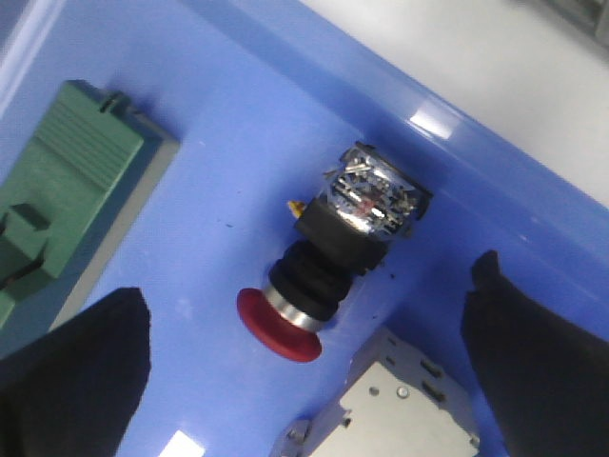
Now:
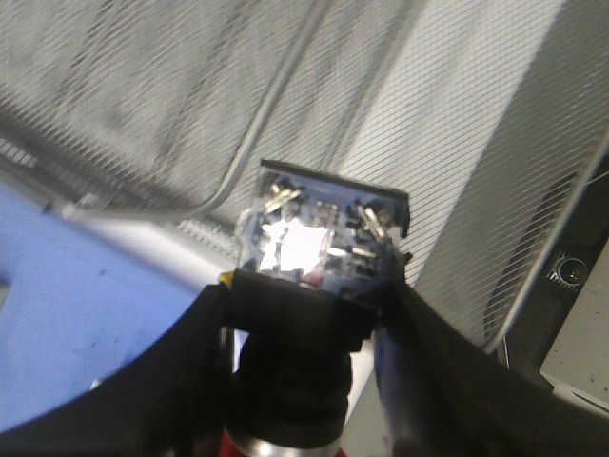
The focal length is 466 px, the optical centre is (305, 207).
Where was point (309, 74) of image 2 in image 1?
out of view
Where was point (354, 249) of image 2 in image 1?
moved
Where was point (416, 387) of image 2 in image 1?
on the gripper
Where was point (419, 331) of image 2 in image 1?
on the gripper
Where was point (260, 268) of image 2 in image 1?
moved
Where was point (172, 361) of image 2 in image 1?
on the gripper
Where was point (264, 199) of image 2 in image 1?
moved
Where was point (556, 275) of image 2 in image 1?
out of view
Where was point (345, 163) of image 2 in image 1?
out of view
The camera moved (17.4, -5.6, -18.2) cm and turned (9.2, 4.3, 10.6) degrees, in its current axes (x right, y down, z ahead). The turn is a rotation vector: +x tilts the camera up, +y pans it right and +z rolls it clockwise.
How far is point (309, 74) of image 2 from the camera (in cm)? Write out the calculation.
Match in image 1: out of view, so can't triangulate
Depth by eye ≈ 35.3 cm
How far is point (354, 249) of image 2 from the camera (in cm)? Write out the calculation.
Match in image 1: it moved, so can't triangulate
Depth by eye ≈ 11.0 cm
